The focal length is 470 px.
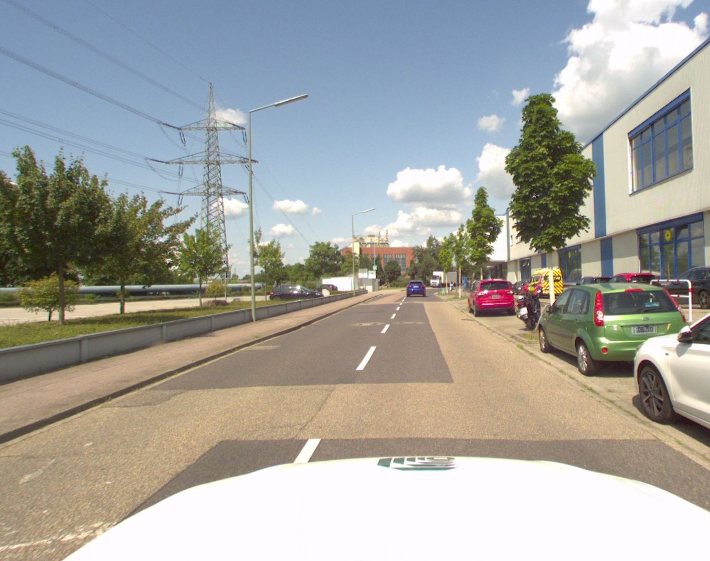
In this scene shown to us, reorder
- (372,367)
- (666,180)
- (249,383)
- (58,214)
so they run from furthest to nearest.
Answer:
(666,180) > (58,214) > (372,367) > (249,383)

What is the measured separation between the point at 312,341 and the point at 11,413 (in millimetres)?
7586

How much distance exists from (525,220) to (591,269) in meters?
23.2

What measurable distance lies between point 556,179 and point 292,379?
799 centimetres

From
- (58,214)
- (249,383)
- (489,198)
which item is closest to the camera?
(249,383)

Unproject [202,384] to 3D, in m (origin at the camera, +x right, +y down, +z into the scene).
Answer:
(-2.45, 1.69, 8.17)

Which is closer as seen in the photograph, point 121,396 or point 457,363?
point 121,396

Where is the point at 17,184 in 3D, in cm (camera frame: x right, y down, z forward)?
(-689, -196, 1073)

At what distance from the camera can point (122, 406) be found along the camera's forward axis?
687 centimetres

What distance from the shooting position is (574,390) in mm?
6496

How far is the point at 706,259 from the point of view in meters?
18.1

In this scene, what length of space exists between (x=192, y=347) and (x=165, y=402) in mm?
5662

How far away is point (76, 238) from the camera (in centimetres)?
1264

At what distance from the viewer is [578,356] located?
25.0 ft

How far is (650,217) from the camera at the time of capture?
22.1 meters

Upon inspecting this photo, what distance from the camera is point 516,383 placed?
6965 millimetres

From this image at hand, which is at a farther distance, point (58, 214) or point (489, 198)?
point (489, 198)

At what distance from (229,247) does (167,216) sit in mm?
5861

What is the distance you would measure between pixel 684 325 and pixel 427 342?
8.13 metres

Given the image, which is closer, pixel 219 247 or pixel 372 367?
pixel 372 367

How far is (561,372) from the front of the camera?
7875 millimetres

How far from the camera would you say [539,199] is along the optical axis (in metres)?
11.5

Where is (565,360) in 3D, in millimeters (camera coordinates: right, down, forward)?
(4134, 1535, 8824)
